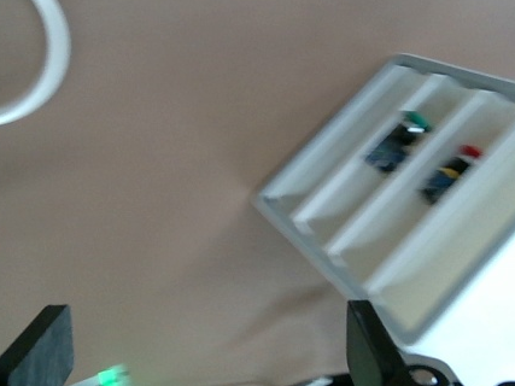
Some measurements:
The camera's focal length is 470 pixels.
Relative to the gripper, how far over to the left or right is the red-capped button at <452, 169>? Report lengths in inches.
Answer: 9.5 right
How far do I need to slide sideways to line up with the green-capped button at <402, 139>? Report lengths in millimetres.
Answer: 195 right
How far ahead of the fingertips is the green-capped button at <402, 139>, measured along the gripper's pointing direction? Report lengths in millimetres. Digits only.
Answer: 377
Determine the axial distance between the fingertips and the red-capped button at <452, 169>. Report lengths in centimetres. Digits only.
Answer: 34.6
